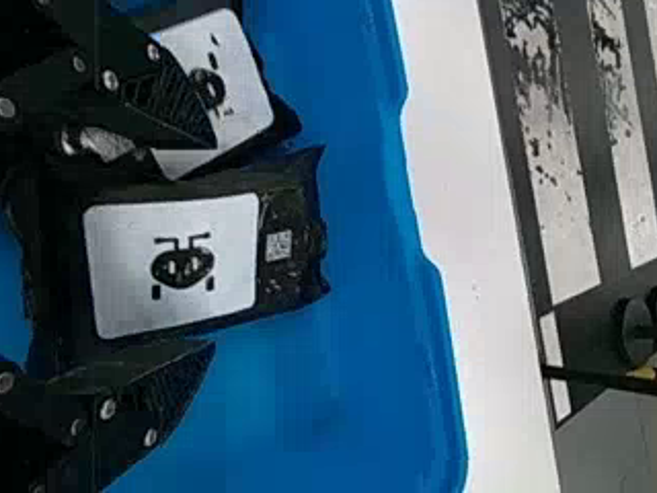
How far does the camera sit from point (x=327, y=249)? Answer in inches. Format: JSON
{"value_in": 9.9}

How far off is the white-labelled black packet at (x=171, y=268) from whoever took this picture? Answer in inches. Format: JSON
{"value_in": 6.9}

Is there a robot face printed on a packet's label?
Yes, there is.

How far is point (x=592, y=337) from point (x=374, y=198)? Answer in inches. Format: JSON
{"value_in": 78.8}

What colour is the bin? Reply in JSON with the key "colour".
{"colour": "blue"}

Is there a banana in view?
No, there isn't.

